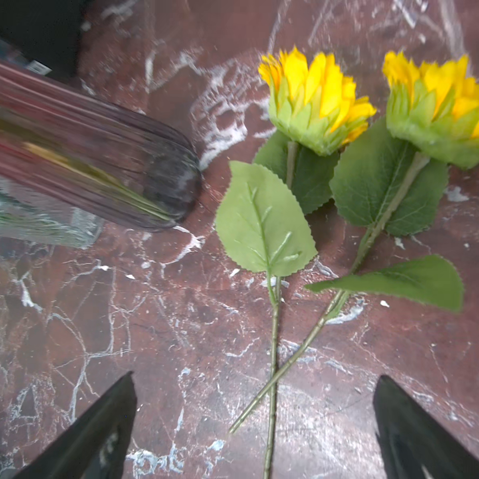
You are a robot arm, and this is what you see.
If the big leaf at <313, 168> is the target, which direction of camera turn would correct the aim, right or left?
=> Right.
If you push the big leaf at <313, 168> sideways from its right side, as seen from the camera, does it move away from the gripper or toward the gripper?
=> Toward the gripper.
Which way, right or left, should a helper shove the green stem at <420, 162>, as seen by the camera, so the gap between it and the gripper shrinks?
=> Left.
